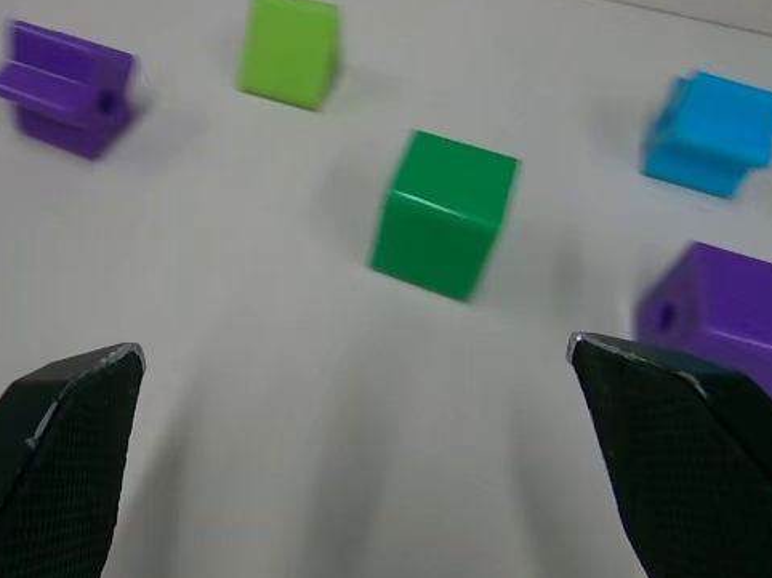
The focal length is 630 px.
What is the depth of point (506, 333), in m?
0.162
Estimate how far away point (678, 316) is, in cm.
14.5
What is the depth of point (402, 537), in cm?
12.7
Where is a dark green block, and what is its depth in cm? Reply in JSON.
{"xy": [444, 213], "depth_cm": 14.7}
